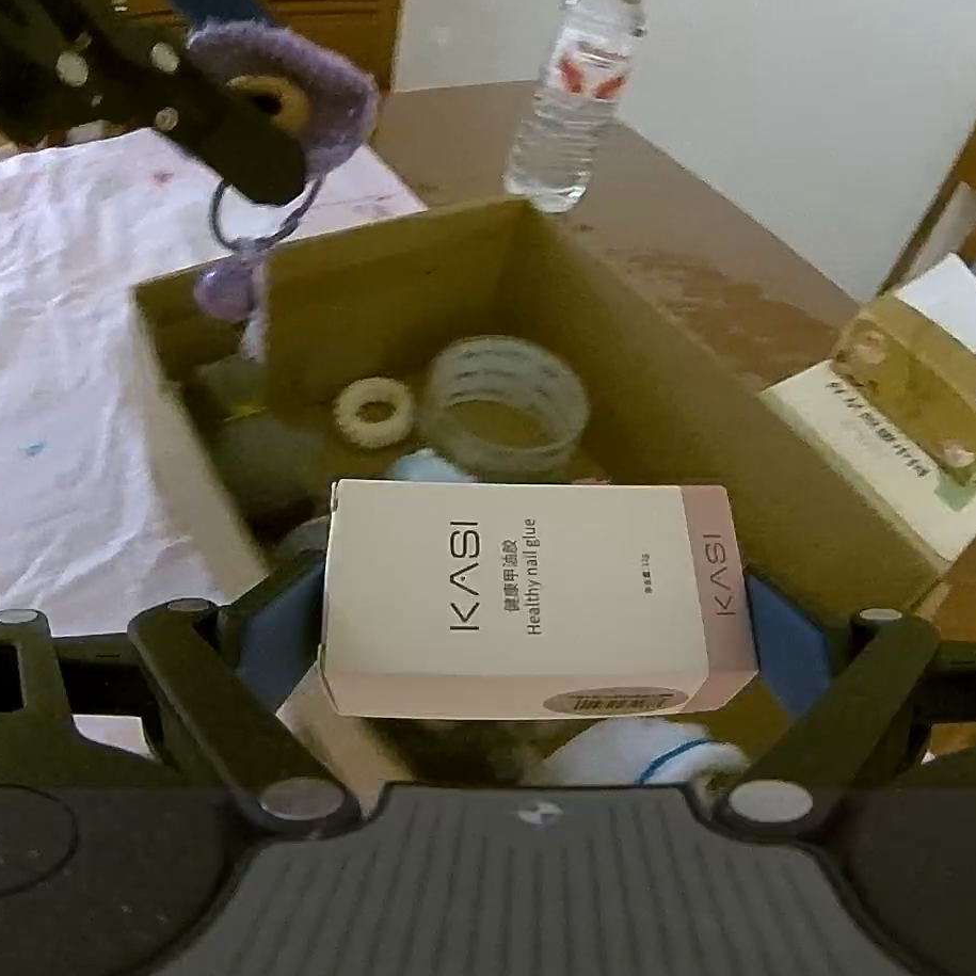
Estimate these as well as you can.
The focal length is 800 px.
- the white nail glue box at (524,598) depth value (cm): 12.1
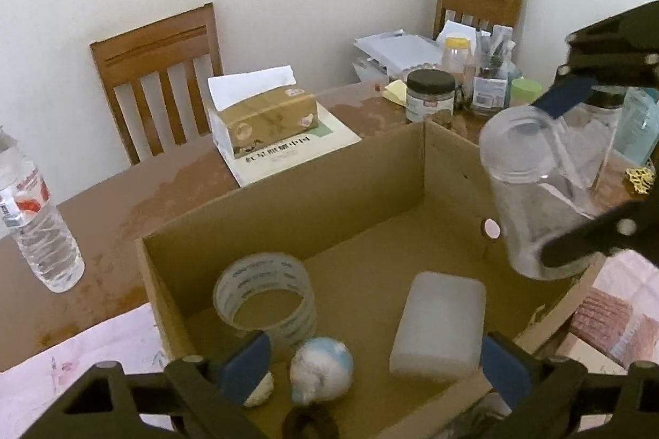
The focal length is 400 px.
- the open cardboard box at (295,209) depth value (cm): 34.5
